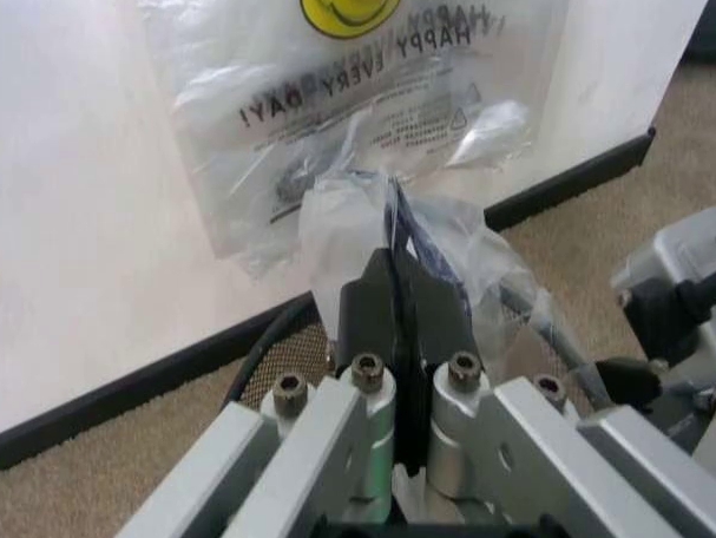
What's the depth to point (x=536, y=26)? No need to be exact. 0.33 m
What's the depth to point (x=146, y=409)? No need to be exact. 0.52 m
What's the depth to point (x=195, y=400)? No need to be exact. 0.52 m
What's the depth to point (x=122, y=333)? No need to be exact. 0.45 m
What's the depth to point (x=580, y=112)? No need to be exact. 0.54 m
What's the depth to point (x=704, y=151)? No need to be exact. 0.68 m
Give the depth of point (x=277, y=297) relative to the camera. No need to be exact. 0.51 m
What is the direct line distance between point (x=195, y=400) and point (x=536, y=26)? No need to be exact. 0.52 m
